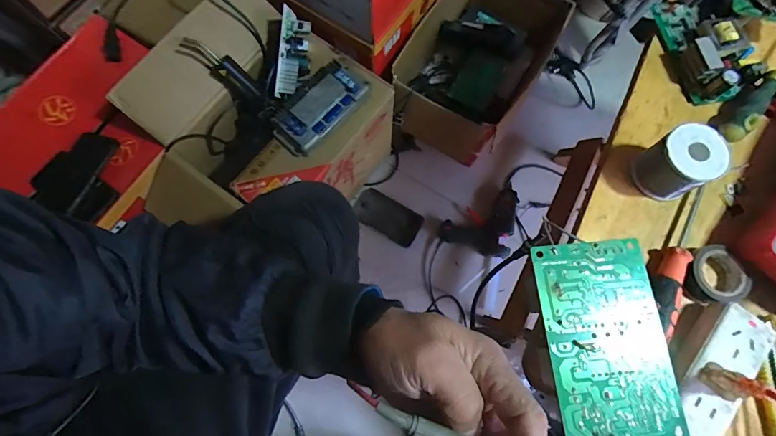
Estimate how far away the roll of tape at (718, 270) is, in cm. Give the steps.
Edges: (685, 281), (752, 281)
Real span ≈ 5.8 cm
Apparent span = 752 - 685 = 67 px
Focal length ≈ 400 px
Distance from the camera = focal length * real span / apparent span = 400 * 5.8 / 67 = 34.6 cm
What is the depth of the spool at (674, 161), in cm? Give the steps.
Edges: (633, 183), (725, 139)
Real span ≈ 9.1 cm
Apparent span = sqrt((725 - 633)^2 + (183 - 139)^2) = 102 px
Distance from the camera = focal length * real span / apparent span = 400 * 9.1 / 102 = 35.7 cm
